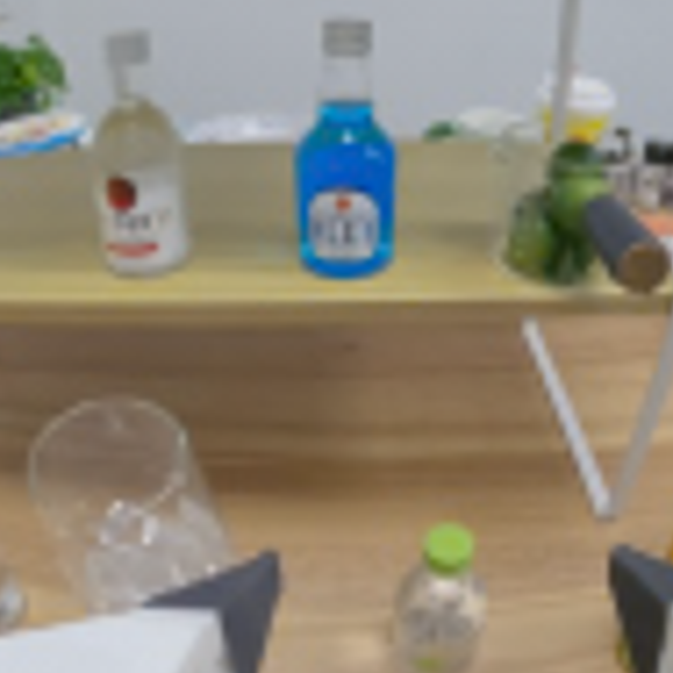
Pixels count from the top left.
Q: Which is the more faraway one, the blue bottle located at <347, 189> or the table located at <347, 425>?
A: table
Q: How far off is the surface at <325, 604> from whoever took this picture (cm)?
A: 30.1
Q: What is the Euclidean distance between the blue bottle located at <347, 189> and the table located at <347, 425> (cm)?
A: 21.4
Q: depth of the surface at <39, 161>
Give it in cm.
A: 38.7
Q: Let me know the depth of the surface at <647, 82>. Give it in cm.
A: 188.5
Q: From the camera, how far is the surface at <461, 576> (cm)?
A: 21.6
